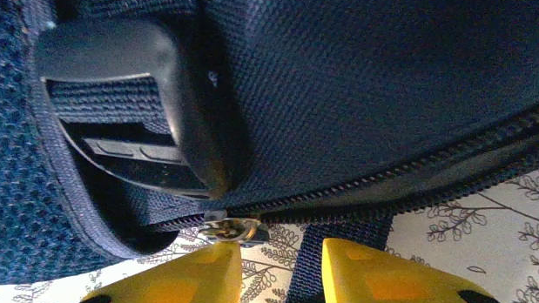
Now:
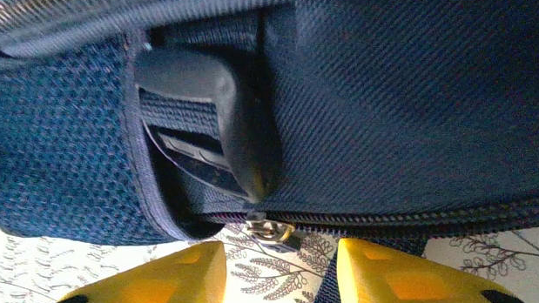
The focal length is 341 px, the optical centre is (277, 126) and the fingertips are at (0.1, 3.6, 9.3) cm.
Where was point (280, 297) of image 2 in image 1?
[250, 300]
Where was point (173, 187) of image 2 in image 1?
[111, 199]
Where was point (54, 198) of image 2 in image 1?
out of view
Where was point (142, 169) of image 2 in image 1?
[67, 181]
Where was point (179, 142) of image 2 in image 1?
[112, 143]
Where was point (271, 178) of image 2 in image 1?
[233, 165]
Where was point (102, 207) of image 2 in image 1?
[20, 237]
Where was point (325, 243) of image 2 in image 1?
[289, 234]
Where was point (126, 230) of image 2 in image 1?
[57, 259]
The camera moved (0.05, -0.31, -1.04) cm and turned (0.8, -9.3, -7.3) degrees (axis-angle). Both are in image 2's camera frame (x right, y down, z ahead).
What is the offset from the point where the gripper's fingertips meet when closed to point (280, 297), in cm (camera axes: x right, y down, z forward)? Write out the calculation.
In image 1: (250, 300)
Lens distortion: small
Without the rotation = (250, 300) rotated by (-0.8, 9.3, 7.3) degrees = (283, 304)
Shift in y = 304 − 297 = 7 px, too small to triangulate
Depth ≈ 12.1 cm
Right of the camera = (x − centre x) × depth / focal length = (280 − 277) × 12.1 / 341 = 0.1 cm
Down from the camera = (y − centre y) × depth / focal length = (297 − 126) × 12.1 / 341 = 6.1 cm
Offset = (right, down, depth) − fingertips = (0.1, 6.1, 12.1) − (0.1, 3.6, 9.3) = (0.0, 2.5, 2.8) cm
Between the fingers? no
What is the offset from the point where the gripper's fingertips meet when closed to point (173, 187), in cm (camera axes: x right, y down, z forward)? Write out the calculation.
In image 1: (111, 199)
Lens distortion: too large to triangulate
Depth ≈ 9.1 cm
Right of the camera = (x − centre x) × depth / focal length = (173 − 277) × 9.1 / 341 = -2.8 cm
Down from the camera = (y − centre y) × depth / focal length = (187 − 126) × 9.1 / 341 = 1.6 cm
Offset = (right, down, depth) − fingertips = (-2.8, 1.6, 9.1) − (0.1, 3.6, 9.3) = (-2.9, -2.0, -0.2) cm
Between the fingers? no
